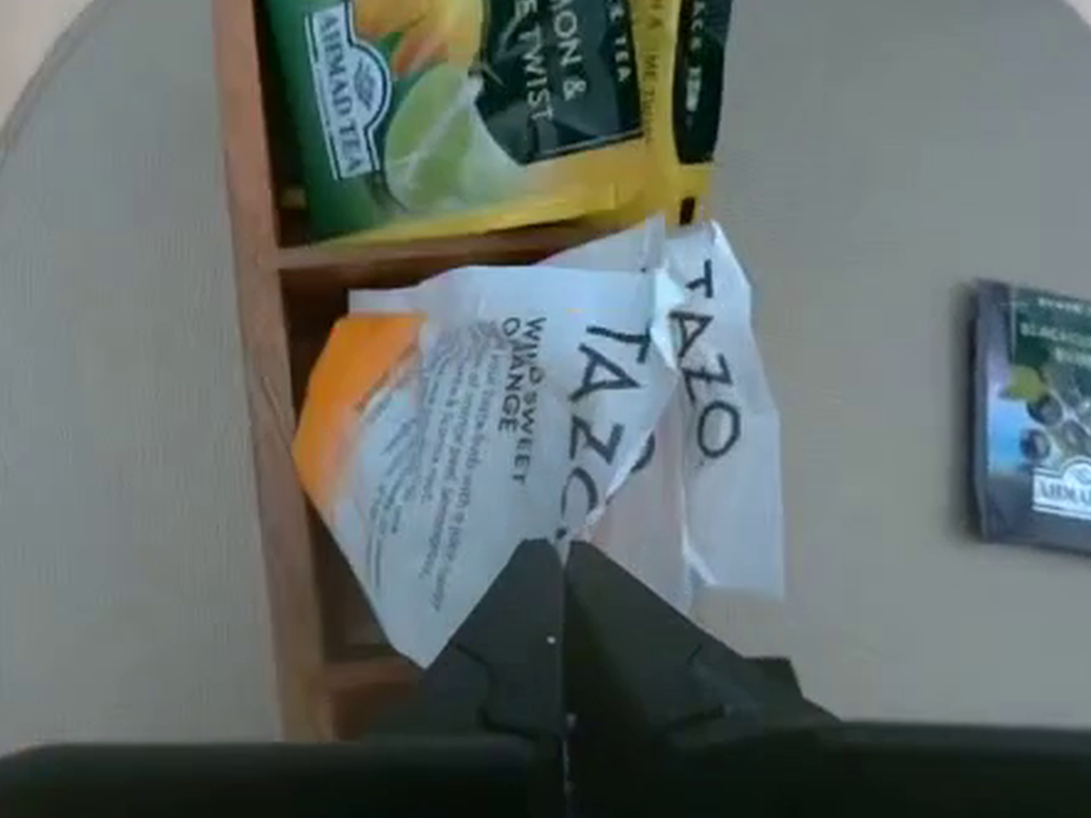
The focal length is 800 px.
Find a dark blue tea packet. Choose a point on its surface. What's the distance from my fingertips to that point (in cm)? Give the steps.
Where the fingertips would meet: pixel (557, 576), depth ≈ 10.9 cm
Dark blue tea packet: pixel (1070, 353), depth ≈ 22.9 cm
Forward = object depth − fingertip depth = 22.9 − 10.9 = 12.0 cm
Right of the fingertips ≈ 16.1 cm
Down from the fingertips ≈ -4.4 cm
Distance = √(forward² + right² + down²) = √(12.0² + 16.1² + (-4.4)²) = 20.6 cm
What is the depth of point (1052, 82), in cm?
25.0
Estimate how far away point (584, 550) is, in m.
0.102
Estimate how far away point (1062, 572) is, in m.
0.218
